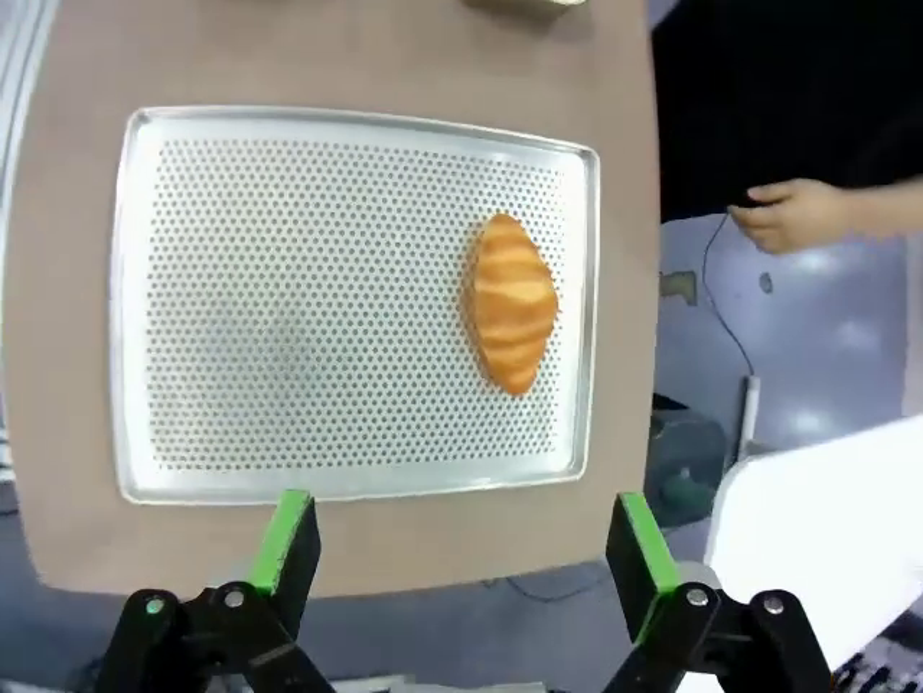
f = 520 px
1. I need the width of the bread at 514,299. Give it in cm. Round it.
7 cm.
2. How long is it, the bread at 514,299? Give it in cm. Round it.
14 cm.
3. What is the Euclidean distance between the bread at 514,299 and the perforated metal tray at 293,350? Give it in cm. Round it.
17 cm.
